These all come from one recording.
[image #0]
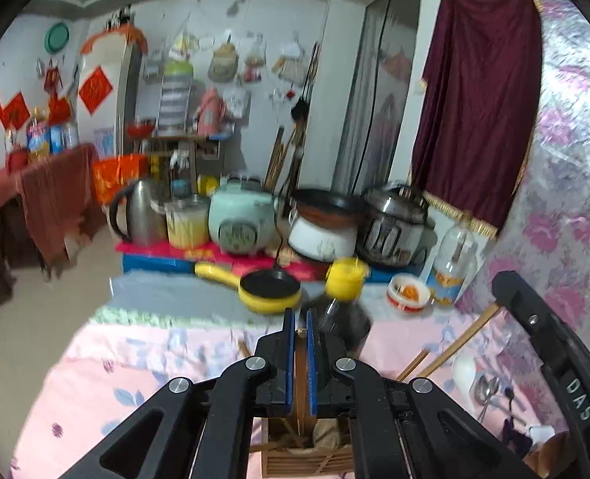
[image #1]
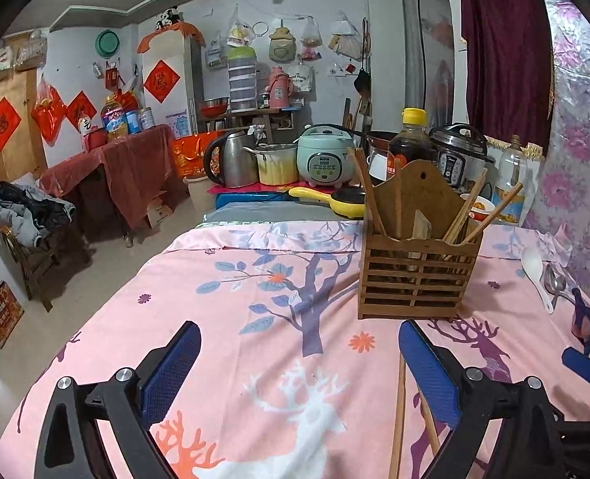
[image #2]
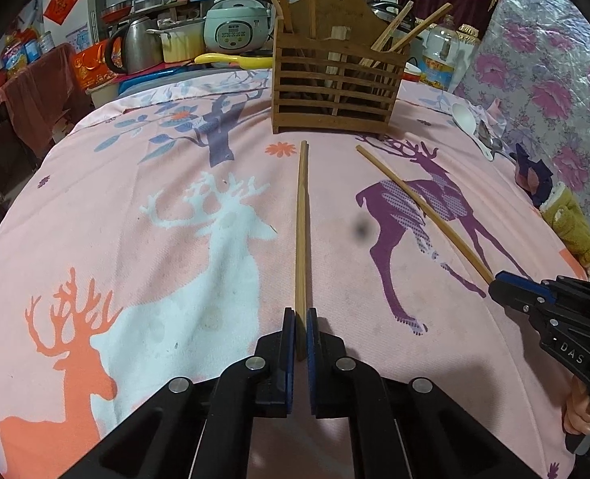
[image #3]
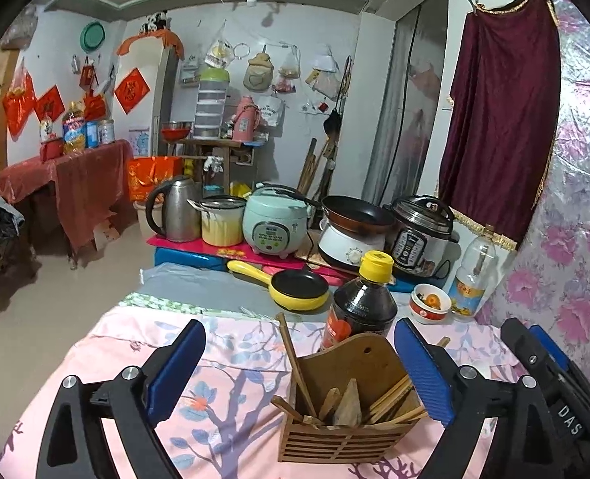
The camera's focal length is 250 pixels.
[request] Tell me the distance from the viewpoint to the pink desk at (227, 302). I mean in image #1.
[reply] ~33 cm
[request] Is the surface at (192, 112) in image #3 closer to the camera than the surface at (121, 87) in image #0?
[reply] No
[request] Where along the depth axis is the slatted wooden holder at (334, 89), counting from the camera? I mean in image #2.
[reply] ~23 cm
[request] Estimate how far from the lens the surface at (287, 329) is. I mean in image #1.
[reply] ~28 cm
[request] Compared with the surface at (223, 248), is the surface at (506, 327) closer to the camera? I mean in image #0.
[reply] Yes
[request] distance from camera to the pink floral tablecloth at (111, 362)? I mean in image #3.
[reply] ~30 cm
